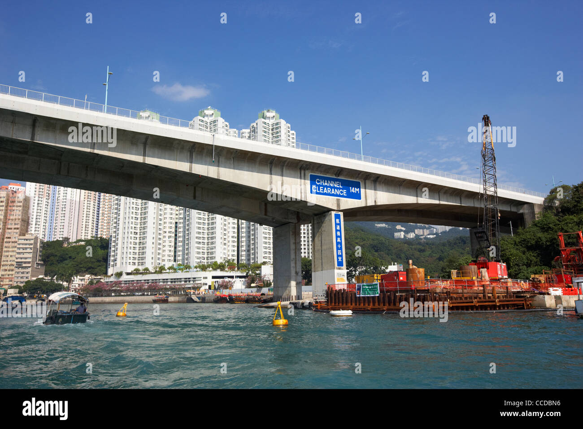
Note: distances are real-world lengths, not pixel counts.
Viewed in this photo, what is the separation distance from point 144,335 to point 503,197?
54762 mm

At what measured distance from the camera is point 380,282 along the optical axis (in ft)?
131

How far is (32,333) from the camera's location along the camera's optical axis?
24.8 meters

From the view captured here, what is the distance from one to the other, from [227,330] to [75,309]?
14121 millimetres

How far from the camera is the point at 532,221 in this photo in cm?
6097

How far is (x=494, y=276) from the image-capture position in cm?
4403

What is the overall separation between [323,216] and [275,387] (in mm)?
35725

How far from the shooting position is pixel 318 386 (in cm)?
1071

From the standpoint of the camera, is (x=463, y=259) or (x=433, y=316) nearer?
(x=433, y=316)

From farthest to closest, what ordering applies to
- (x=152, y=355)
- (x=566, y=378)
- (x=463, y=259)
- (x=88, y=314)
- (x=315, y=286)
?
(x=463, y=259) → (x=315, y=286) → (x=88, y=314) → (x=152, y=355) → (x=566, y=378)

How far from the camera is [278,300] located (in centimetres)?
5556

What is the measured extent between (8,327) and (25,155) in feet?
47.9

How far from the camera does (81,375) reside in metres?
12.7

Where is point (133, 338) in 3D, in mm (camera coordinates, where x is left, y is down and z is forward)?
(9318, 7303, 22266)

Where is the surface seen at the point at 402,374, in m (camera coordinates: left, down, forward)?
(-3.51, 5.05, 11.88)

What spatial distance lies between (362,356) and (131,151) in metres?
26.8

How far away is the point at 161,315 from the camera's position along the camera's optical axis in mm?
44625

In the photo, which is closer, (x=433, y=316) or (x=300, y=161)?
(x=433, y=316)

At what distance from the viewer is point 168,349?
1761 centimetres

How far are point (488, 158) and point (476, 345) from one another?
49005mm

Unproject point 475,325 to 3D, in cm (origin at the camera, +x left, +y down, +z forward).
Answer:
(-1210, 726, 2475)

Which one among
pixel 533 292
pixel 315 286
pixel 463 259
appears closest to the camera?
pixel 533 292

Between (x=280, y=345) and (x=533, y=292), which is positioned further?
(x=533, y=292)
